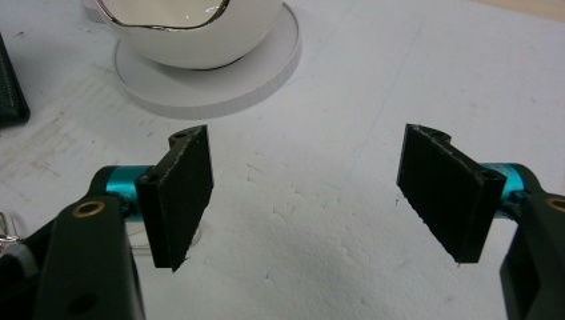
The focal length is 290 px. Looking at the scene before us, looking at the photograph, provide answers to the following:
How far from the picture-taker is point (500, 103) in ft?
0.706

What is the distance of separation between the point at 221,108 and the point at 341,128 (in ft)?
0.300

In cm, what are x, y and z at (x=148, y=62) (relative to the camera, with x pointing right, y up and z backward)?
(-11.4, 8.3, -24.6)

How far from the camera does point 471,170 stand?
7.4 centimetres

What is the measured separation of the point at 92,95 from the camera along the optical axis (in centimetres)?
24.8

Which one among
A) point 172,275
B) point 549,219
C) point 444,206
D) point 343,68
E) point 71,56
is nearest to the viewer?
point 549,219

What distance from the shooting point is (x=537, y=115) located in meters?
0.207

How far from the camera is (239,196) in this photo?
189mm

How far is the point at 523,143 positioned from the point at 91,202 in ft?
0.812

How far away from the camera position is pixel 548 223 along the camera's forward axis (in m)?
0.063

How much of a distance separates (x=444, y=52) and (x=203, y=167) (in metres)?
0.240

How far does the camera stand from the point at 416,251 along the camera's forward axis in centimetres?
16.4

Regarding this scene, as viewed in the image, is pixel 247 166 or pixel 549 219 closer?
pixel 549 219

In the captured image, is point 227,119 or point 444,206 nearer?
point 444,206

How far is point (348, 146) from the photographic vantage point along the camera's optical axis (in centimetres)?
20.4

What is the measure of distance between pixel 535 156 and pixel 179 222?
0.738 ft

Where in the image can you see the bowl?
[193,26]

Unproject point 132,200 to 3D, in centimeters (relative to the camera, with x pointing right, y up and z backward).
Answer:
(-4.2, -1.2, -8.1)
